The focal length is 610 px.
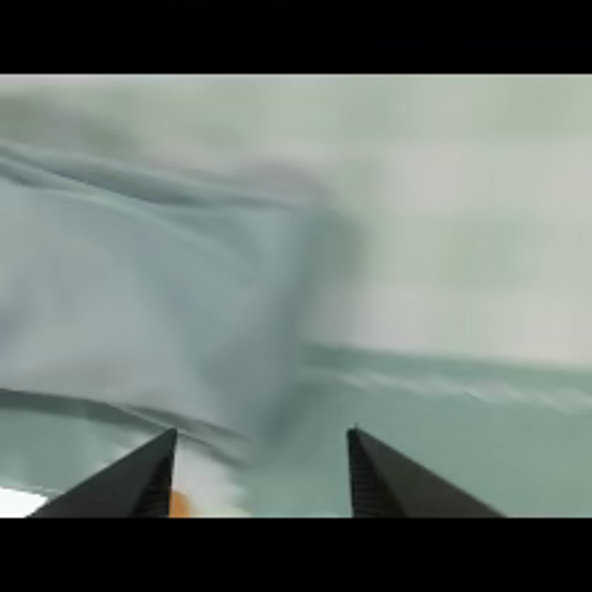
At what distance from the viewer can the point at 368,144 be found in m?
0.323

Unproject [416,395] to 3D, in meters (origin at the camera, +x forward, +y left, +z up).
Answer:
(0.339, -0.089, -0.037)

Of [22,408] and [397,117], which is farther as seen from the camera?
[22,408]

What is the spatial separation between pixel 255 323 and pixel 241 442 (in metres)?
0.078

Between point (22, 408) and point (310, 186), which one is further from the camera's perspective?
point (22, 408)

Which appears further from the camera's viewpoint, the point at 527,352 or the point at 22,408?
the point at 22,408

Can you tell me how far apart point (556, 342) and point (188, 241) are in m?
0.214

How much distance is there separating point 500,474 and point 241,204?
0.690ft

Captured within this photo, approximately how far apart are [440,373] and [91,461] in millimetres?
255

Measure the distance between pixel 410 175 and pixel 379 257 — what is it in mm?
46

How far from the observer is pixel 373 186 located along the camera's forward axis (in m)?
0.326

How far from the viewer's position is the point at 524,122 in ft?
0.961

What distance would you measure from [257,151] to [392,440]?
183mm

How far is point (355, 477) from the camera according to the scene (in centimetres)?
18.6

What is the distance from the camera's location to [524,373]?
1.034ft

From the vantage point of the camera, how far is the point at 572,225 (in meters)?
0.293

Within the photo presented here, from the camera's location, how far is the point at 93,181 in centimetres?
39.4

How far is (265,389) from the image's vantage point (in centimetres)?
37.4

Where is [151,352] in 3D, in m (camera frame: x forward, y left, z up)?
(0.397, 0.069, -0.015)

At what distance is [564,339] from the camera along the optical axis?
30.4 centimetres

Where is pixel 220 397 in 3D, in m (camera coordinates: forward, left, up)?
(0.385, 0.023, -0.044)
